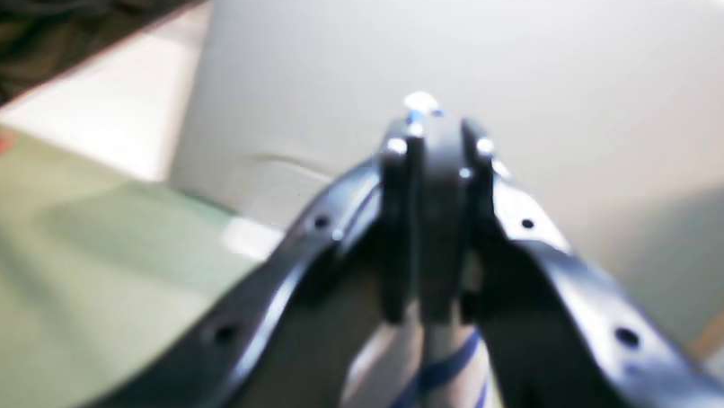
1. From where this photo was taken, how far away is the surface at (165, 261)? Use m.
0.550
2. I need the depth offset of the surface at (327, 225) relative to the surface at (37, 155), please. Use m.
-0.517
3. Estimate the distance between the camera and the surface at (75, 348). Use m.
0.447
